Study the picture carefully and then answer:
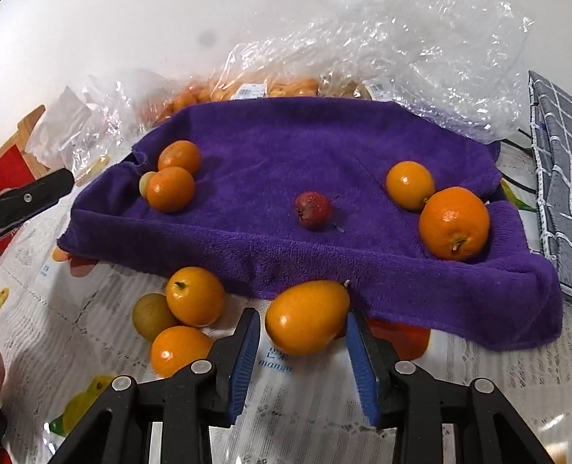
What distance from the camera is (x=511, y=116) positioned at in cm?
17.4

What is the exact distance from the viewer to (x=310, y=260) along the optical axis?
0.394 ft

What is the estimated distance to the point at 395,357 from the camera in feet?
0.26

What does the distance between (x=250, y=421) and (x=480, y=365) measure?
11.8cm

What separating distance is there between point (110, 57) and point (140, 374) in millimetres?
691

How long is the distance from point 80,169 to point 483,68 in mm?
513

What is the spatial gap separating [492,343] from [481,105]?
229mm

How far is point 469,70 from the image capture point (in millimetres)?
196

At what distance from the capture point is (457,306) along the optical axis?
0.10 meters

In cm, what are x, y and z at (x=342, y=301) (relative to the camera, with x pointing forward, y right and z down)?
(11.5, 2.5, 3.1)

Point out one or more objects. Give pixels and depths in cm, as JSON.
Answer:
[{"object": "egg-shaped orange fruit", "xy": [306, 317], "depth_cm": 10.7}, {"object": "little red fruit", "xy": [314, 210], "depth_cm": 16.1}, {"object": "tablecloth", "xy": [311, 431], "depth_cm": 9.4}, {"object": "purple towel", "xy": [297, 142], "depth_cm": 26.0}, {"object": "big orange", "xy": [454, 223], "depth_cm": 12.0}]

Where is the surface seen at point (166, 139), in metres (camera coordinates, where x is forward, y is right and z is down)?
(0.272, -0.135, -0.105)

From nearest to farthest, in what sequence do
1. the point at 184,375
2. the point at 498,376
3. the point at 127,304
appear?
the point at 184,375 → the point at 498,376 → the point at 127,304

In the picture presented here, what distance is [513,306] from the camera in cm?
8.9

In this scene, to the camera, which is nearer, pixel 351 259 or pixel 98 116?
pixel 351 259

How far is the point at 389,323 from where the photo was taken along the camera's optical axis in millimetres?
126

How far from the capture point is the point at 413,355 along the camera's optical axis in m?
0.11
